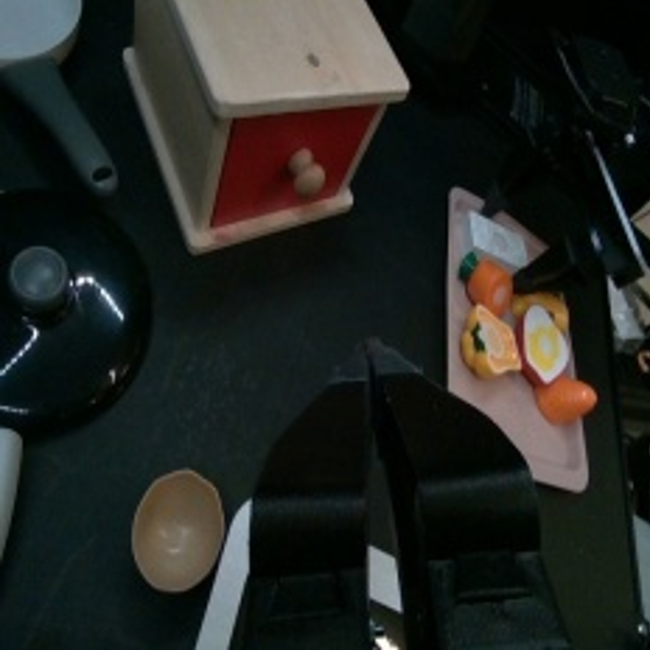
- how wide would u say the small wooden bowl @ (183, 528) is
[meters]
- 0.042 m
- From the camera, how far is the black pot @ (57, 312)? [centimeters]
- 22.6 cm
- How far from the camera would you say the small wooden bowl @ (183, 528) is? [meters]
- 0.219 m
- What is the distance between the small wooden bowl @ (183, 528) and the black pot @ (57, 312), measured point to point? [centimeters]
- 10.7 cm
